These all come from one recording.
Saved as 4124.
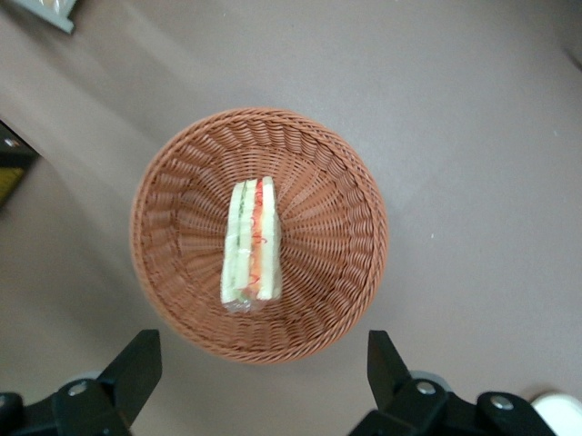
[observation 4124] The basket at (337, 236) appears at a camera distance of 43 cm.
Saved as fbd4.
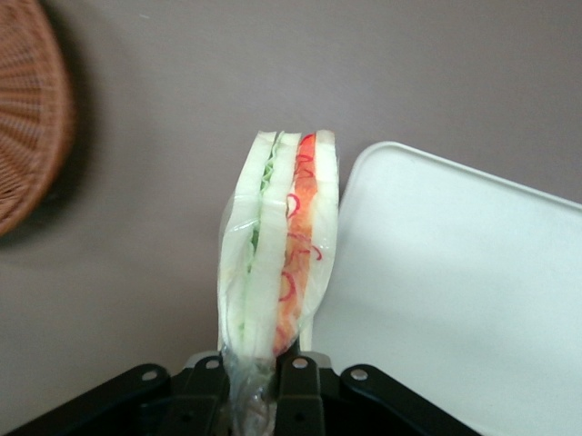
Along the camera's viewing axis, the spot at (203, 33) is 34 cm out.
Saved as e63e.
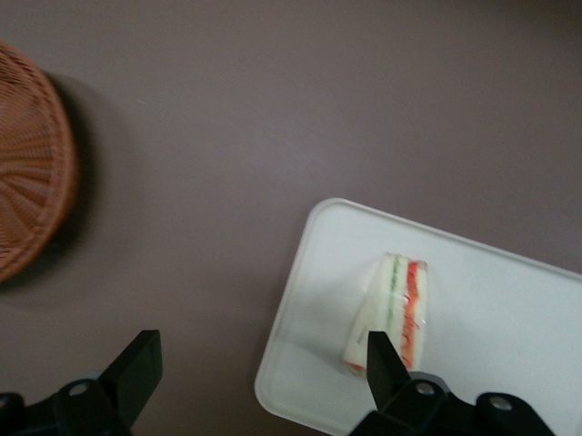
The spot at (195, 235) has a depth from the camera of 43 cm.
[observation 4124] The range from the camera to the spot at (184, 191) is 44 cm.
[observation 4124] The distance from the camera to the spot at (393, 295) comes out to 45 cm.
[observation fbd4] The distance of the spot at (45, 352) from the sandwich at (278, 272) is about 41 cm.
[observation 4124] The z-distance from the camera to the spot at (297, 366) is 47 cm.
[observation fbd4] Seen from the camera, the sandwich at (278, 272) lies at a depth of 14 cm.
